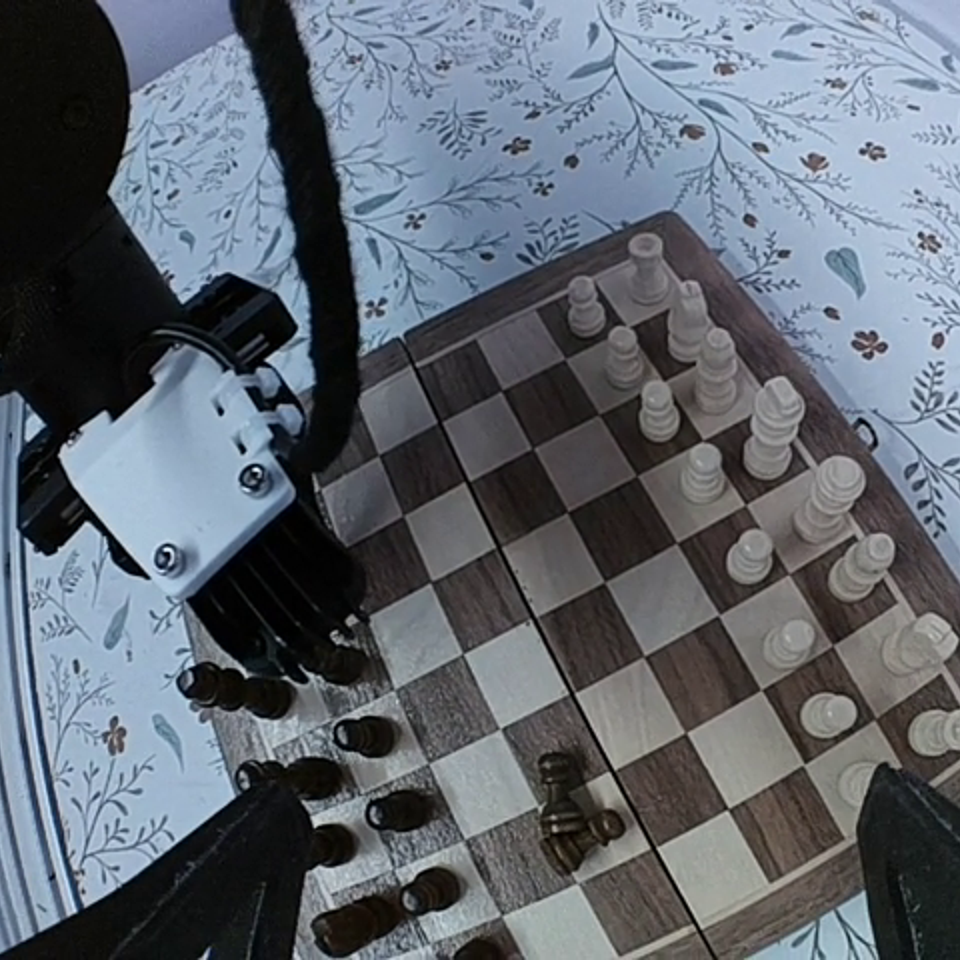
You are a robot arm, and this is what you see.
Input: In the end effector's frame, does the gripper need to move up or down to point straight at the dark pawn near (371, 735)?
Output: down
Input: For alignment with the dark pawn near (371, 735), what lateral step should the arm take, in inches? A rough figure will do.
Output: left 3
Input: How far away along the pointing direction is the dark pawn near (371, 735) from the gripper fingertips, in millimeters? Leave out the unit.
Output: 96
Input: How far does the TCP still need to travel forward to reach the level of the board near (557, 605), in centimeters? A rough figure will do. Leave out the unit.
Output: 14
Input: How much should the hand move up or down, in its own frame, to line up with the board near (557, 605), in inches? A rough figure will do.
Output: down 2
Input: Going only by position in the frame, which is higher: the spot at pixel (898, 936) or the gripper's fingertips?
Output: the gripper's fingertips
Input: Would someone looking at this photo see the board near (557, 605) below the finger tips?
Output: no
